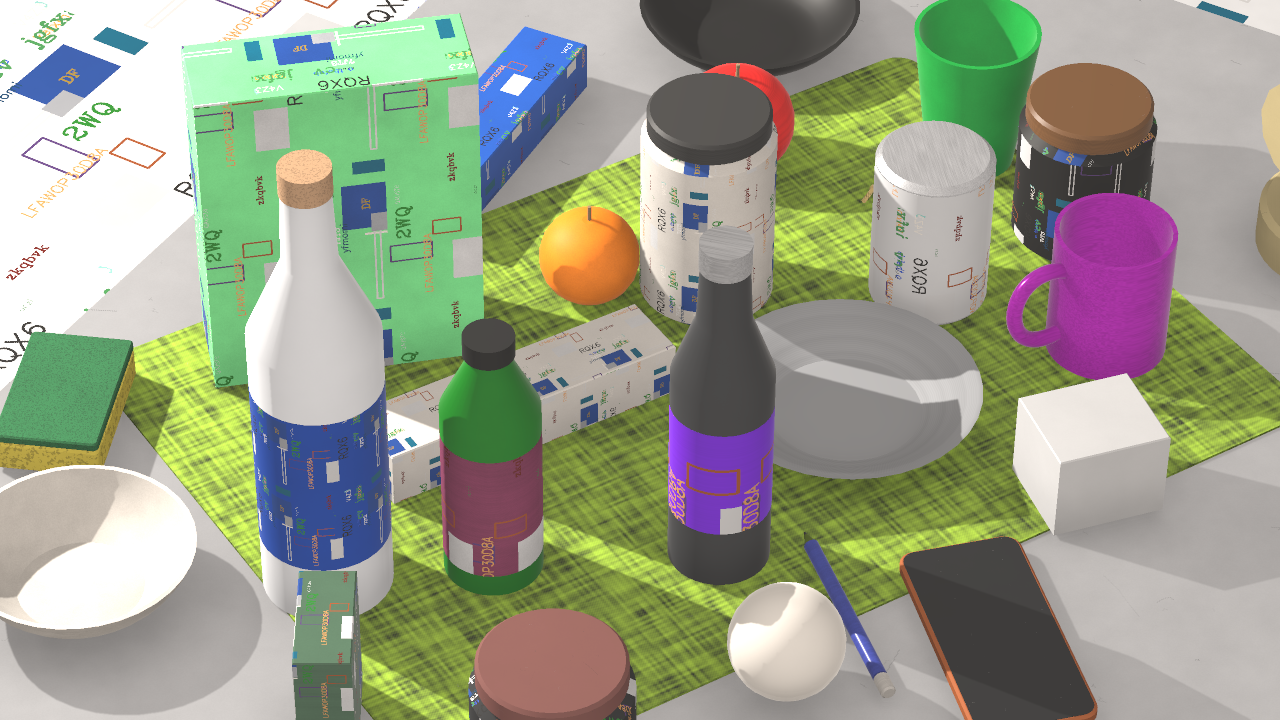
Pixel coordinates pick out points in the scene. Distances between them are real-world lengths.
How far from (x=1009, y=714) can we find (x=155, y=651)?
486 millimetres

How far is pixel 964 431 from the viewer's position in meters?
2.49

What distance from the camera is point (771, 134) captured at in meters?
2.54

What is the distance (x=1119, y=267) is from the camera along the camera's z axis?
2.51 m

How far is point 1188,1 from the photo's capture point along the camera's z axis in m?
4.17

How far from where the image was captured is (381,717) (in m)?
2.34

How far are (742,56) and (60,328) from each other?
114.7 centimetres

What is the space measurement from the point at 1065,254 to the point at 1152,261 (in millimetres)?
52

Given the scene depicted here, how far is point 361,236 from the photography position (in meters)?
2.50

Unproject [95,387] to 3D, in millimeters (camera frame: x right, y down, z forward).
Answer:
(-327, 17, 2512)

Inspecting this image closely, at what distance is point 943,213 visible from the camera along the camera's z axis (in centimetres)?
253.8

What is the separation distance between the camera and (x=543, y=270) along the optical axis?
2597mm

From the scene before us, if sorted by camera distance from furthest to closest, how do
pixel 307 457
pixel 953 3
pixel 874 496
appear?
1. pixel 953 3
2. pixel 874 496
3. pixel 307 457

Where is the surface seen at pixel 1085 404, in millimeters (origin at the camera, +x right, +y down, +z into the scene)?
(262, 26, 2459)

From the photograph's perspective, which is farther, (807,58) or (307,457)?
(807,58)

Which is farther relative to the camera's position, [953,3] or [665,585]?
[953,3]

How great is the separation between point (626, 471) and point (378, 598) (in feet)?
0.60
